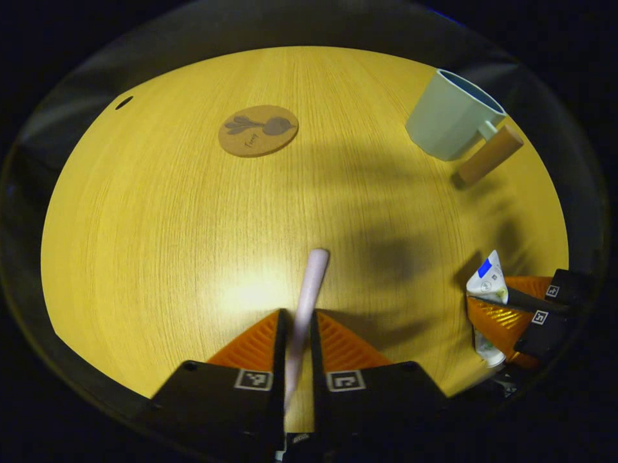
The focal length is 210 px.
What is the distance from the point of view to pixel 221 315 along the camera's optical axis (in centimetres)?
13.9

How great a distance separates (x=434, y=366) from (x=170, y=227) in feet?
0.954

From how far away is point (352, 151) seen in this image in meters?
0.181

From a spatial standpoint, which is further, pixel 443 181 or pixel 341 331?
pixel 443 181

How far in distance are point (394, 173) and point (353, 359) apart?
174mm

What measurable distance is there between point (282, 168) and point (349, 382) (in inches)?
7.05

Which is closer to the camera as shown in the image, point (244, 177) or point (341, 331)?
point (341, 331)

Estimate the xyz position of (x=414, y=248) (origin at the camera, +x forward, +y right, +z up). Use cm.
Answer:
(15.8, 9.0, -1.6)

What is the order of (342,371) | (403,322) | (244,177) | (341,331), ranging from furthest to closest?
(244,177)
(403,322)
(341,331)
(342,371)

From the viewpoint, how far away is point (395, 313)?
14.3 cm

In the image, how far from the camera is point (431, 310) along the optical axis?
0.471 ft

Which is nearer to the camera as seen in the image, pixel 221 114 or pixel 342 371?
pixel 342 371

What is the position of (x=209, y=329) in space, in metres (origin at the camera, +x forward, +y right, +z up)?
(0.135, -0.080, -0.090)

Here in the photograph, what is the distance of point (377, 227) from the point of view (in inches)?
6.36

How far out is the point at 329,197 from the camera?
0.168 metres

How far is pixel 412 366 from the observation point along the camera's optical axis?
64mm

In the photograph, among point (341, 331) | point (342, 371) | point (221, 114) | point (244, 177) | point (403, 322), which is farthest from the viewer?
point (221, 114)

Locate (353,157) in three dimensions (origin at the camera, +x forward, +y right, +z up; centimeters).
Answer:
(17.9, 4.2, 7.9)

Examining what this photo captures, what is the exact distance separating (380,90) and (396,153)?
14.6 cm

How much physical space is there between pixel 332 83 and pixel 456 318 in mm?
355

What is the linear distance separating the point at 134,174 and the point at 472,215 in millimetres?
387

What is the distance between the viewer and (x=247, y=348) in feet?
0.298

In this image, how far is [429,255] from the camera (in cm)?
15.7
